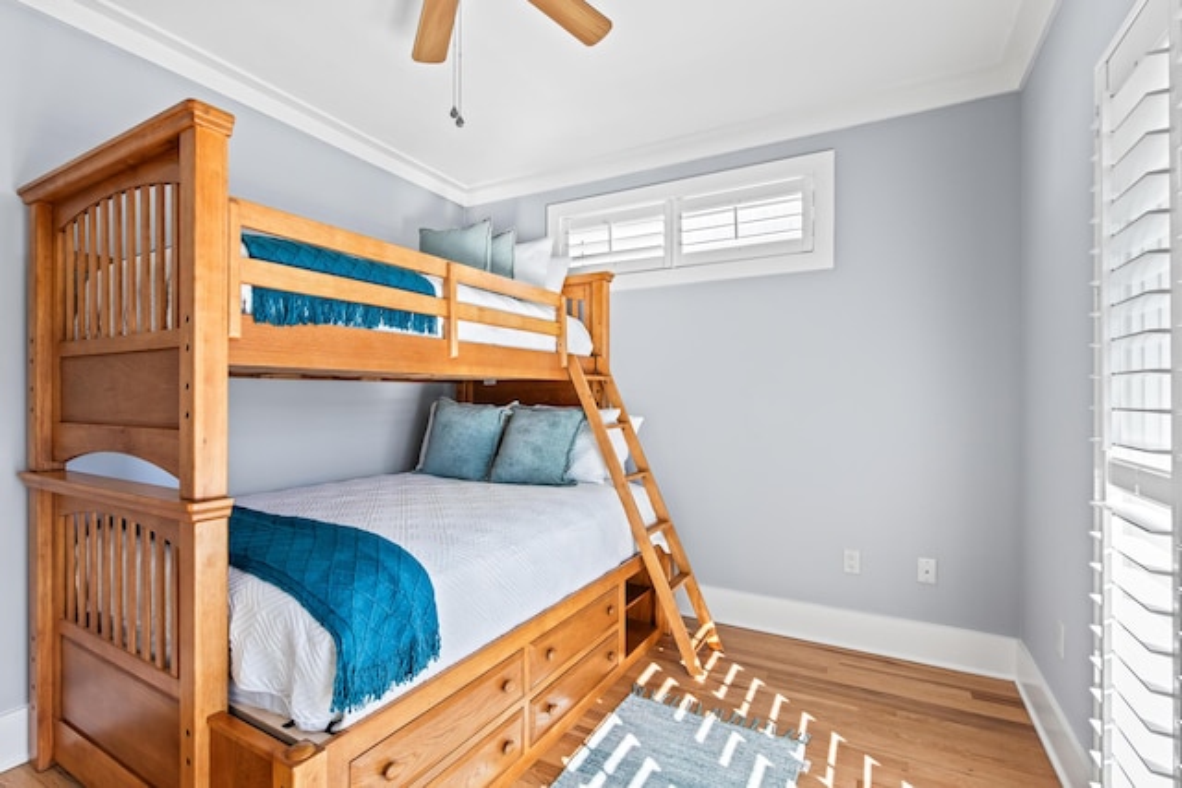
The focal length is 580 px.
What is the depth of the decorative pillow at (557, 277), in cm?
306.1
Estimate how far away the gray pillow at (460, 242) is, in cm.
297.5
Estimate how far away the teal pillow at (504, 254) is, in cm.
304.9
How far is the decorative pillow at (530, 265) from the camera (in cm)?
308.4
